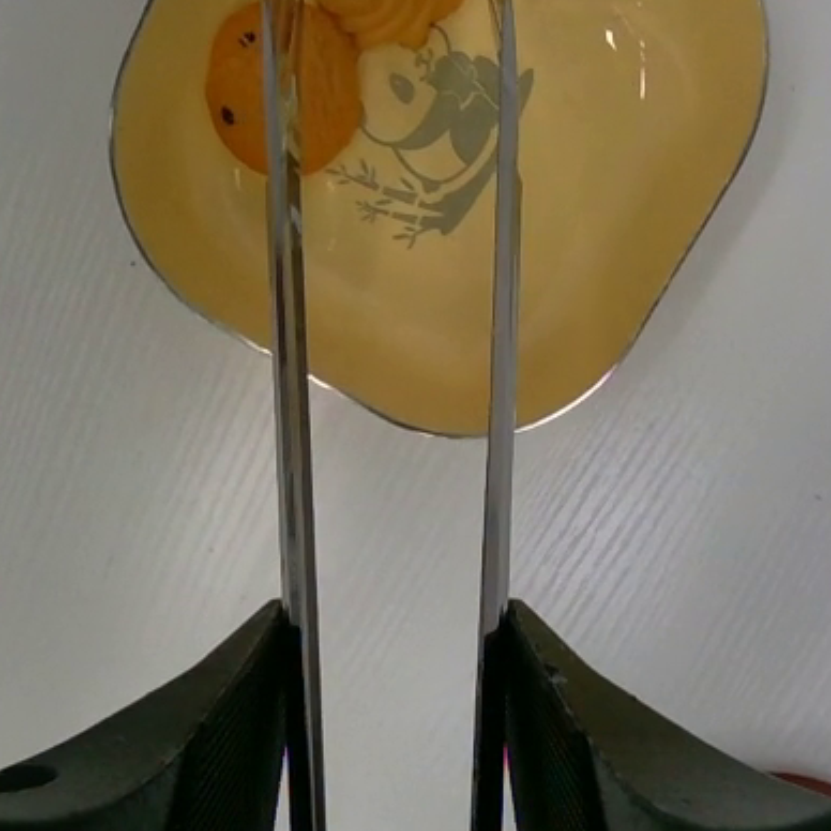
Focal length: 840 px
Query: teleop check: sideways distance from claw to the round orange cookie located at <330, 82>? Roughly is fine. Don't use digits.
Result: Left two centimetres
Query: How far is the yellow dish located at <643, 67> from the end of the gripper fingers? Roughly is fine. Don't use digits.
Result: Sixteen centimetres
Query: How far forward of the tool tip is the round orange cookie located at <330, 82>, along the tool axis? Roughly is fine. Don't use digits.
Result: Fifteen centimetres
